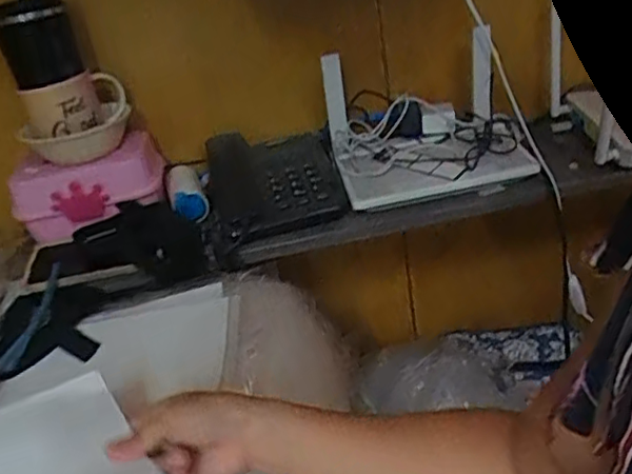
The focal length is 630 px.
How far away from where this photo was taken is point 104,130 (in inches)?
29.38

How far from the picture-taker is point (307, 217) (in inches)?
29.38

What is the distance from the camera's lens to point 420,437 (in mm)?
427

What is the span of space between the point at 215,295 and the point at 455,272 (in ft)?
1.537

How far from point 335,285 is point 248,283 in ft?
1.195

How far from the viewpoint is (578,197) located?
76.0 cm

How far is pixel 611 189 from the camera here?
76.1 cm

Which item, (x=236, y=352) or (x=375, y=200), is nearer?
(x=236, y=352)

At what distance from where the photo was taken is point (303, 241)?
29.12 inches

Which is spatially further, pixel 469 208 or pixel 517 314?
pixel 517 314

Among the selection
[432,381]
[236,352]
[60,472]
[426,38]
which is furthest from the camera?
[426,38]

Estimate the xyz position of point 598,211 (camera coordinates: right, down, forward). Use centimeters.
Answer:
(33.9, -3.1, 76.1)

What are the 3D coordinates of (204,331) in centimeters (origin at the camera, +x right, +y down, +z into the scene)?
(-11.1, 9.4, 63.6)

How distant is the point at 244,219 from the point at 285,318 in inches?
7.25

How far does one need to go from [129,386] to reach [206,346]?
0.266 feet

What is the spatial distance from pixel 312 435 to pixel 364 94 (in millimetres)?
550

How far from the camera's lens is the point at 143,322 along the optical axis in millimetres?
645

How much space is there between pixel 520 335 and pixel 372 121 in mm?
431

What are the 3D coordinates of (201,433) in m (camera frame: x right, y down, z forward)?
(-0.077, 0.132, 0.426)

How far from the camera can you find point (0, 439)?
43.4cm

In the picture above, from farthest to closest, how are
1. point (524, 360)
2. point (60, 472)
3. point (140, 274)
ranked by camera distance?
point (524, 360) → point (140, 274) → point (60, 472)

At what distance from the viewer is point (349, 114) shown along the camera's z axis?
851 millimetres

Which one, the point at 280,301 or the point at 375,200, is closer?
the point at 280,301
